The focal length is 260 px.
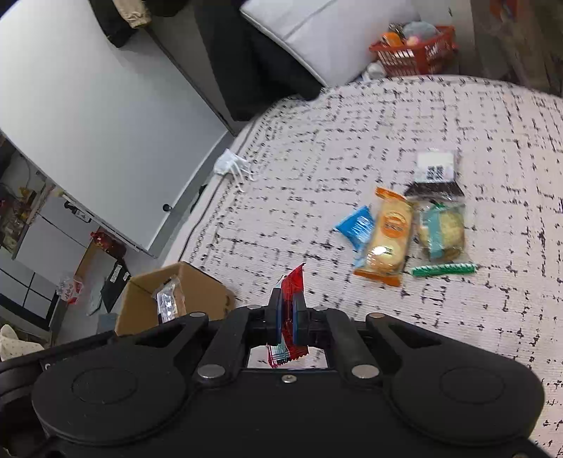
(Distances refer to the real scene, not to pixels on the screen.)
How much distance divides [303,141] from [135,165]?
3.772ft

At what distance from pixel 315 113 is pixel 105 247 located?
5.552 feet

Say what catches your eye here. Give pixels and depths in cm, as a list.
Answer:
- red sachet (293,285): 13.6 cm

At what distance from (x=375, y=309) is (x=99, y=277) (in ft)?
6.970

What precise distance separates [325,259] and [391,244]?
0.089 m

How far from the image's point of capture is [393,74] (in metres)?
0.437

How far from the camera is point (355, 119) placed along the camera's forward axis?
413mm

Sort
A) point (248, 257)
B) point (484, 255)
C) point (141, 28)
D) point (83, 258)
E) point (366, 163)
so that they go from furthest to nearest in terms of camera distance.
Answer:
1. point (83, 258)
2. point (141, 28)
3. point (248, 257)
4. point (366, 163)
5. point (484, 255)

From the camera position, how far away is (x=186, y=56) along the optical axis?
3.740ft

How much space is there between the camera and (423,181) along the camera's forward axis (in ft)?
0.856

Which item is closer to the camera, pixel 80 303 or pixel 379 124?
pixel 379 124

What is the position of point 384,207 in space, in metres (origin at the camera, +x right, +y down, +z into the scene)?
(0.102, -0.026, 0.266)

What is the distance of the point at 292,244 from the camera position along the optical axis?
34.8 cm

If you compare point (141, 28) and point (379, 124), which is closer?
point (379, 124)

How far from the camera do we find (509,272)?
183mm

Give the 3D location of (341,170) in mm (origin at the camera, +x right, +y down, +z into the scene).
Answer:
(75, -89, 365)

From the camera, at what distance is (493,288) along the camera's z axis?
0.186 m

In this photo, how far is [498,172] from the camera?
23.4 cm
